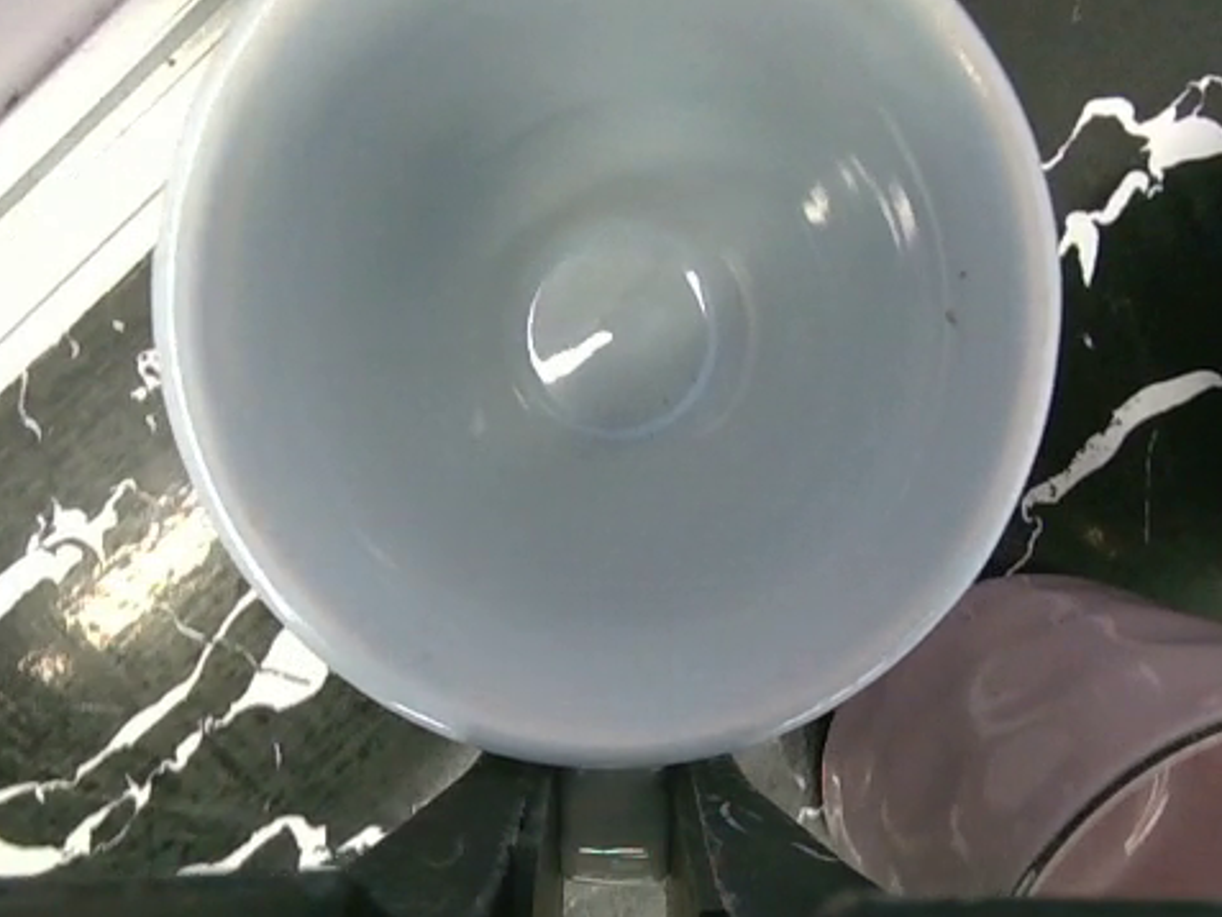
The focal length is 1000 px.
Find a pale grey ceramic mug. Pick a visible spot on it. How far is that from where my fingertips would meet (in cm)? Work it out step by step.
Where the fingertips would meet: at (623, 728), depth ~ 14.9 cm
Pale grey ceramic mug: at (608, 313), depth ~ 12.8 cm
Ahead = object depth - fingertip depth = 12.8 - 14.9 = -2.1 cm
Right of the fingertips ~ -0.2 cm
Down from the fingertips ~ -5.6 cm
Distance = sqrt(ahead**2 + right**2 + down**2) = sqrt((-2.1)**2 + (-0.2)**2 + (-5.6)**2) = 6.0 cm
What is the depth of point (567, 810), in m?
0.12
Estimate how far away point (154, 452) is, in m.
0.19
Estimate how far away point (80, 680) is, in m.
0.20
